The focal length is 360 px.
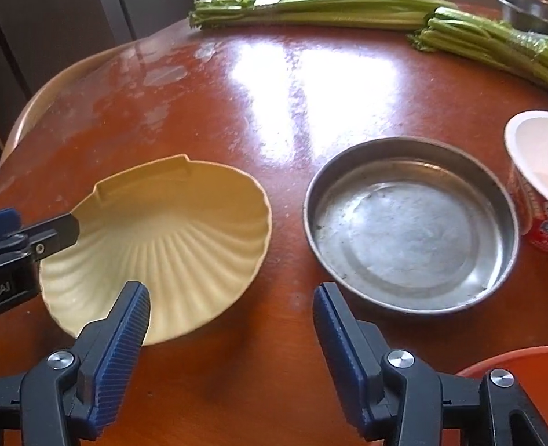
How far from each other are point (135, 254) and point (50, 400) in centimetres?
17.4

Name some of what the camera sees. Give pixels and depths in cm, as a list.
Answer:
- round table [253, 124]: 31.5 cm

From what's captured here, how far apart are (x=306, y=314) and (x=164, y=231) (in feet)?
0.365

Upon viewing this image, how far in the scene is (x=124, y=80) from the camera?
0.425 metres

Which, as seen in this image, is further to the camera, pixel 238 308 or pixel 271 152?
pixel 271 152

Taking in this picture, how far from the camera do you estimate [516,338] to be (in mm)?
162

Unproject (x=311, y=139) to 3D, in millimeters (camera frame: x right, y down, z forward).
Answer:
(32, -69, 292)

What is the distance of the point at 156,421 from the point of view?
158mm

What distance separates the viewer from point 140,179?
248 millimetres

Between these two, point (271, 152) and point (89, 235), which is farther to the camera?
point (271, 152)

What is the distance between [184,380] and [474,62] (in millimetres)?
447

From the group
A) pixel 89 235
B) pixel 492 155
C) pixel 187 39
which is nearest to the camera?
pixel 89 235

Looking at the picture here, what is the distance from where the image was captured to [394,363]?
0.259 ft

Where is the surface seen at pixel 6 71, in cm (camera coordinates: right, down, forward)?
(-91.4, -51.5, 89.5)

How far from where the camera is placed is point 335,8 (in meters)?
0.441

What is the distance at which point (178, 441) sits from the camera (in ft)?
0.497

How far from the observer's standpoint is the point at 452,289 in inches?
7.39

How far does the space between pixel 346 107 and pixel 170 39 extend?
1.164 ft
